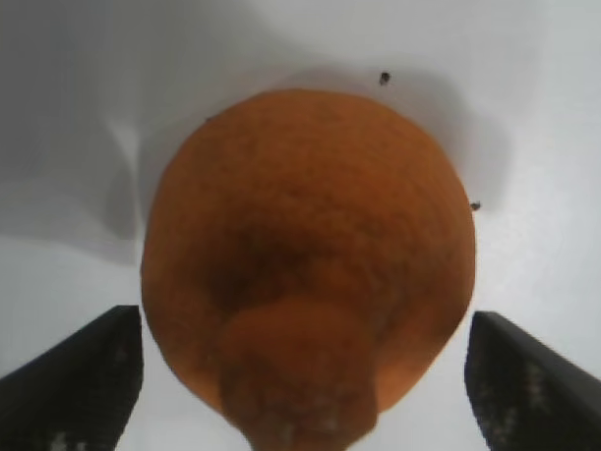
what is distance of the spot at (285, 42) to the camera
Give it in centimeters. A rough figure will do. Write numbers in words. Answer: thirteen centimetres
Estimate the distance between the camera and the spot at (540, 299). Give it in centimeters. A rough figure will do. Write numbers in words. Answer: sixteen centimetres
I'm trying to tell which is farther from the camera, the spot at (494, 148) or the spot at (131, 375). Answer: the spot at (494, 148)
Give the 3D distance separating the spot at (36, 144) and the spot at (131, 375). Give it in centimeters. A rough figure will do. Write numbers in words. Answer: seven centimetres
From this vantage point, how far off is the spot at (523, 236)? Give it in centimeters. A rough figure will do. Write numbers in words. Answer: fifteen centimetres
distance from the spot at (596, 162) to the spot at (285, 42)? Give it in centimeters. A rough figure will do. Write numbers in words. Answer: nine centimetres
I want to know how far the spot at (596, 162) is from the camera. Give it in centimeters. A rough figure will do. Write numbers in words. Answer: fourteen centimetres
